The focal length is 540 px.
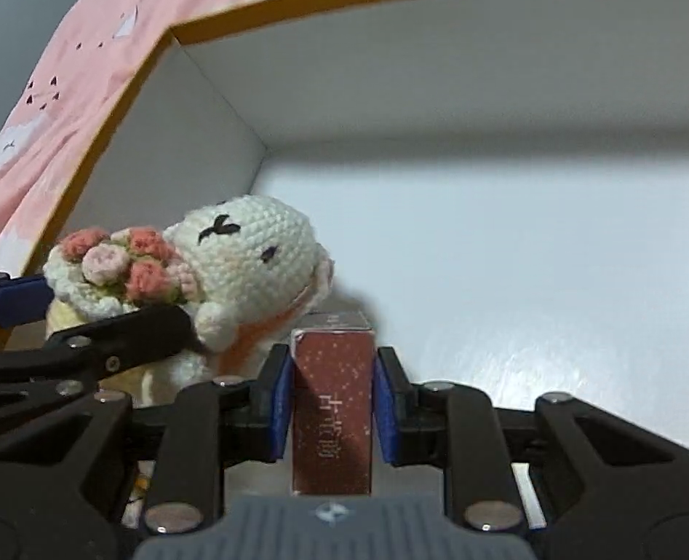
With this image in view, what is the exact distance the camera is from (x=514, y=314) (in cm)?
23.7

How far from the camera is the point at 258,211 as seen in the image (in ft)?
0.686

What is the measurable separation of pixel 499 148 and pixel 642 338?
0.126 metres

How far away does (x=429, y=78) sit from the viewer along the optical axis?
0.253 meters

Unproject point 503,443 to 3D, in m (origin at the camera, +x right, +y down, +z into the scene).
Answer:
(0.024, 0.025, 0.078)

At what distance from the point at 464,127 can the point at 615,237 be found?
101 millimetres

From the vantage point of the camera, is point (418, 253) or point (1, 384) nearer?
point (1, 384)

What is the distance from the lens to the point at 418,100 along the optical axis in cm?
27.0

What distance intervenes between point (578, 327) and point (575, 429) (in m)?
0.157

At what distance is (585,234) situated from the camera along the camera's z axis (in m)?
0.237

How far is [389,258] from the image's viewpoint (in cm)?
28.2

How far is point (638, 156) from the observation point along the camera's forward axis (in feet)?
0.774

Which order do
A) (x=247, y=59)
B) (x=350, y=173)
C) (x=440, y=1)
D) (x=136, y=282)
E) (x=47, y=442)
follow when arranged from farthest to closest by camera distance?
(x=350, y=173), (x=247, y=59), (x=440, y=1), (x=136, y=282), (x=47, y=442)

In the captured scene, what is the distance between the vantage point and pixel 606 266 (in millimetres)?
226

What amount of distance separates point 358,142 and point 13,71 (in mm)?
1542

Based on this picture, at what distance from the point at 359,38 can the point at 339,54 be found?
1.7 centimetres

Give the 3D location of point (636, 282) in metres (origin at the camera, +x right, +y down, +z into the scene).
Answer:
(0.128, 0.004, 0.216)

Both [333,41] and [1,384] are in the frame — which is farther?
[333,41]

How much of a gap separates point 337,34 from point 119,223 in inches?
5.61

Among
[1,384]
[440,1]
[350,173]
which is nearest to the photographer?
[1,384]

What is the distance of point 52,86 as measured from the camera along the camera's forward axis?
0.654 m

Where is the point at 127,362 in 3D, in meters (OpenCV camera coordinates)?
(-0.069, 0.027, 0.163)

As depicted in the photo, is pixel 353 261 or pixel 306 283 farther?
pixel 353 261
